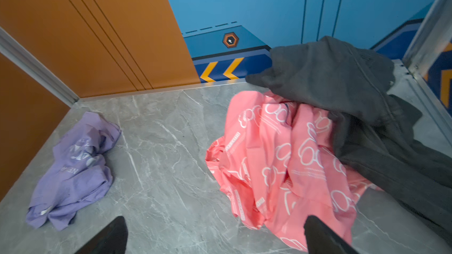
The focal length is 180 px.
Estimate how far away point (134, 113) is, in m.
0.610
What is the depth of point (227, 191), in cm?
32.2
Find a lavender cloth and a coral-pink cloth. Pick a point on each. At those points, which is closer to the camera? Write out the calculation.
Lavender cloth: pixel (75, 182), depth: about 42.0 cm
Coral-pink cloth: pixel (275, 168), depth: about 23.8 cm
Depths: 23.8 < 42.0
Closer to the camera: coral-pink cloth
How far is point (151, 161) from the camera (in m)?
0.475
